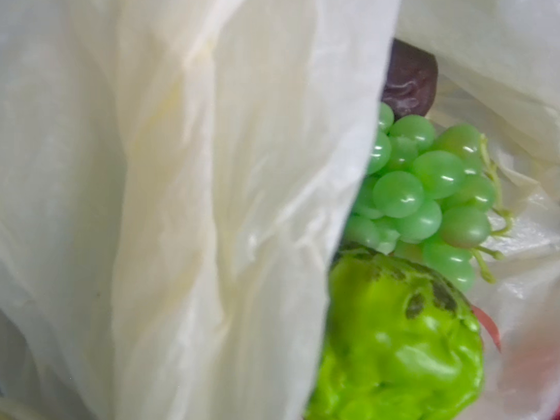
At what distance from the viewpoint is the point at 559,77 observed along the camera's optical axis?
7.07 inches

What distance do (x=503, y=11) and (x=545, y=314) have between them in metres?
0.138

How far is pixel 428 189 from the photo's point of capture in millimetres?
150

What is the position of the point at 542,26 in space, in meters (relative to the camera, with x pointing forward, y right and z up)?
(0.161, 0.094, 0.065)

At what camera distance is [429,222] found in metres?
0.148

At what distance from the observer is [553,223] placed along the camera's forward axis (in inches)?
8.75

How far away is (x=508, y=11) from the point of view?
0.156 metres

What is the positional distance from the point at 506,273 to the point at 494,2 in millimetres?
124

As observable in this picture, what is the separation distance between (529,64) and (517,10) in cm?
2.8

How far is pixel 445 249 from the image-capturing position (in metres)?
0.156

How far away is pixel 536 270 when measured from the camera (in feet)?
0.709

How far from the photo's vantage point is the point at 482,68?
178 mm

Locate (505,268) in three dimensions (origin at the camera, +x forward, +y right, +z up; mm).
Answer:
(214, 111, -29)

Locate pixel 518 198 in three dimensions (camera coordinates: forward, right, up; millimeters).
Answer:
(217, 118, 5)

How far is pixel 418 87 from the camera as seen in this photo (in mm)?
171
